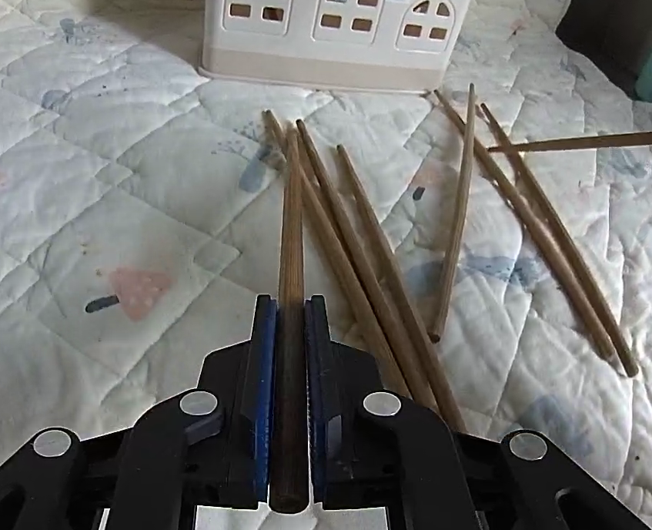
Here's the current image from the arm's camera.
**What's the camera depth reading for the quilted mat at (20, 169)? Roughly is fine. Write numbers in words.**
Two hundred eighteen millimetres

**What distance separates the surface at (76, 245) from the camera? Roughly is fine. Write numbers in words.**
One hundred ninety-eight millimetres

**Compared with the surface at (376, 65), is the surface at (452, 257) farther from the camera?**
No

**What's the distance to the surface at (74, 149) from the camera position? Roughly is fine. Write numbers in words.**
Two hundred thirty-six millimetres

